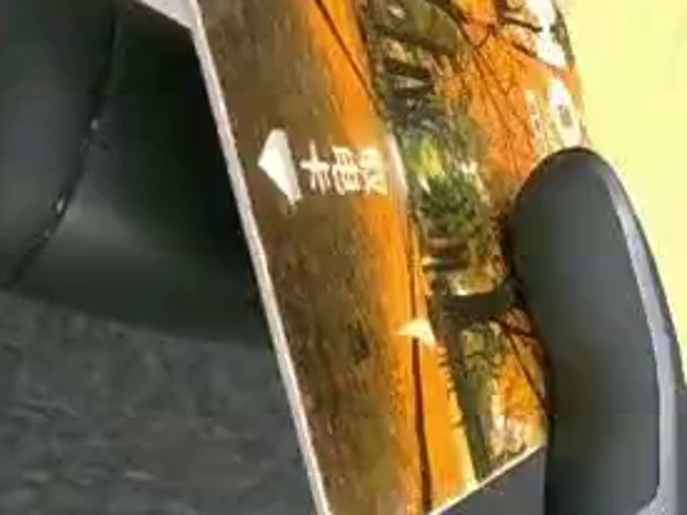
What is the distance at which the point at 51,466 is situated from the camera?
1.007m

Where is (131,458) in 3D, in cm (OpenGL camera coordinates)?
(-18.6, -18.5, -103.8)

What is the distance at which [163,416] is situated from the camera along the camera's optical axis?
3.415ft

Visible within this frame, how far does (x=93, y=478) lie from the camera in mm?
1027

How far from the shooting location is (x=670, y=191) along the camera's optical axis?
13.53 inches

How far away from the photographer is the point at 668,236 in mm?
346

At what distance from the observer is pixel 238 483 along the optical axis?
1097 mm

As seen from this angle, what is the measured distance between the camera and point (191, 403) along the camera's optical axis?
3.443ft

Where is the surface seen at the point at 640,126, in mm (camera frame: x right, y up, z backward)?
(93, 42, -333)

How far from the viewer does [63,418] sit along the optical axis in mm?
998

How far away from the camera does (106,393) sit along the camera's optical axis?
101.0 centimetres
